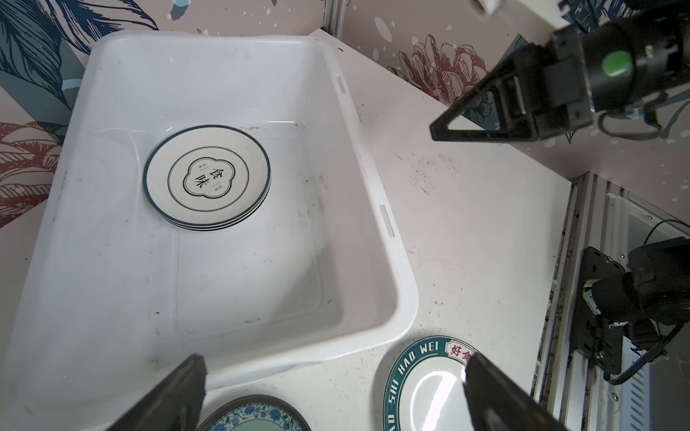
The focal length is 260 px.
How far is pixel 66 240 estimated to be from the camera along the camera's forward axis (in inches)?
8.85

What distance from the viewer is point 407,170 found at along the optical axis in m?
0.528

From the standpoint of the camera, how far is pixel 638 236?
1.865 feet

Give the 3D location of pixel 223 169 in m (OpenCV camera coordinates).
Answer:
(-0.198, -0.070, 0.424)

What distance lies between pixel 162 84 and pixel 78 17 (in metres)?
0.104

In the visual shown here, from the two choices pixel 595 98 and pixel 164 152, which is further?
pixel 164 152

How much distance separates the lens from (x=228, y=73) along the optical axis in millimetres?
411

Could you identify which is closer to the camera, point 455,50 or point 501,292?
point 501,292

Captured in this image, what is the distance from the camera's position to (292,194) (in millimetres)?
447

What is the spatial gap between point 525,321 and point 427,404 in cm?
20.8

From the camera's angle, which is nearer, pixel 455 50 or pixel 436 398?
pixel 436 398

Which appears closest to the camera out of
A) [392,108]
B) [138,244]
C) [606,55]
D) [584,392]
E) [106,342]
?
[606,55]

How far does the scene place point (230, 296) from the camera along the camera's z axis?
354 mm

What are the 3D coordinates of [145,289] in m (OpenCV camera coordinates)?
(-0.259, 0.090, 0.335)

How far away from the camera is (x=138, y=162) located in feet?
1.229

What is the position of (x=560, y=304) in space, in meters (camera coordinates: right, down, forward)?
(0.357, 0.139, 0.459)

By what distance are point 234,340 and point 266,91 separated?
0.369m

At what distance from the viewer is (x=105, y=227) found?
0.282m

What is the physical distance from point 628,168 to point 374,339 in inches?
27.89

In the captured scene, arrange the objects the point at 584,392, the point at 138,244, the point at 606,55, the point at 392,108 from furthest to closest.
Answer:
the point at 392,108 > the point at 584,392 > the point at 138,244 > the point at 606,55

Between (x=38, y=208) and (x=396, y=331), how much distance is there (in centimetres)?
50.3

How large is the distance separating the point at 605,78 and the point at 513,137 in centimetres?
6.2

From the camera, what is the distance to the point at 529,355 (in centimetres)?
40.7
